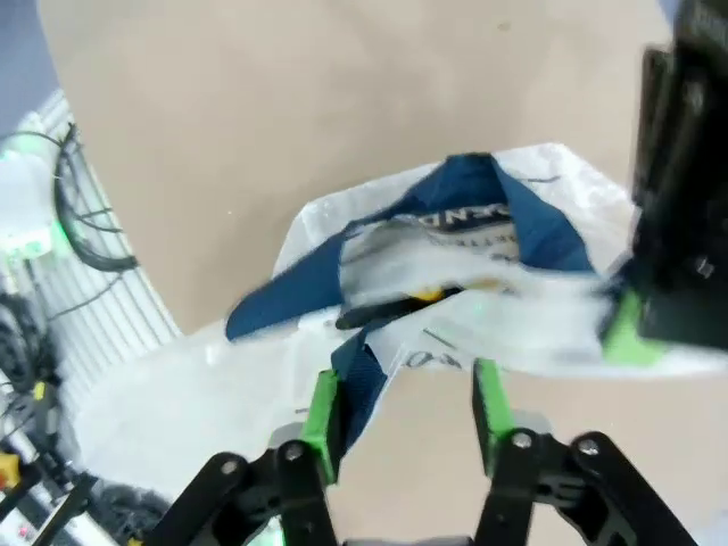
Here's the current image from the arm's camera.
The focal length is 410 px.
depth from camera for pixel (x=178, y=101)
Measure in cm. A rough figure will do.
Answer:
Pixel (x=178, y=101) sits about 33 cm away.
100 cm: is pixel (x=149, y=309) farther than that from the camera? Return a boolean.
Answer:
False
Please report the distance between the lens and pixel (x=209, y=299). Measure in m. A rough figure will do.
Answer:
Approximately 0.39 m.
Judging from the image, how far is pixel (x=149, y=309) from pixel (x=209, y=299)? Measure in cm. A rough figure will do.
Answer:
Estimated: 25 cm.
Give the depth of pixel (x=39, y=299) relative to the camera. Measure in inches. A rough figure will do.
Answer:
22 in.
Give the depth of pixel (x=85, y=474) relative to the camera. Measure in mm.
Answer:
Its depth is about 629 mm.
